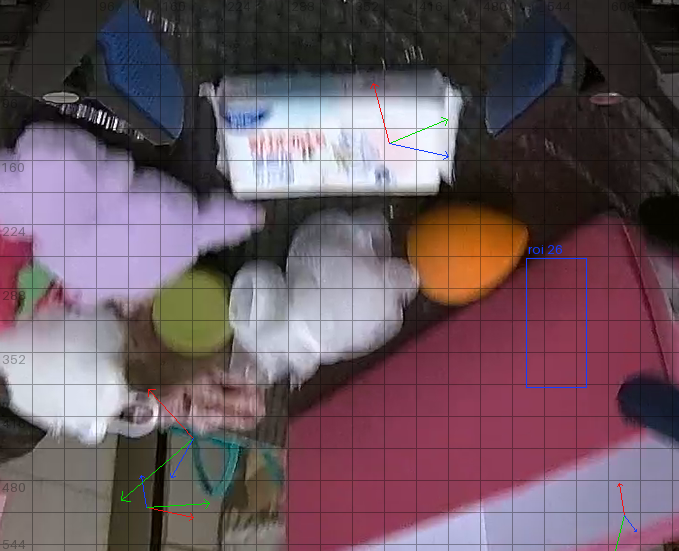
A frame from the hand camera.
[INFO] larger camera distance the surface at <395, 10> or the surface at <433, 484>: The surface at <433, 484>
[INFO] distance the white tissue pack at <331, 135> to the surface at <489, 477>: 18 cm
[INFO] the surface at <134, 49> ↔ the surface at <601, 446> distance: 24 cm
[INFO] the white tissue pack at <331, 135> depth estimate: 23 cm
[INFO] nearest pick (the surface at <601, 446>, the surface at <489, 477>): The surface at <601, 446>
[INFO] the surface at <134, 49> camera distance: 11 cm
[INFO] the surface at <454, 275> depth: 28 cm
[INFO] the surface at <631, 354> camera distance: 27 cm
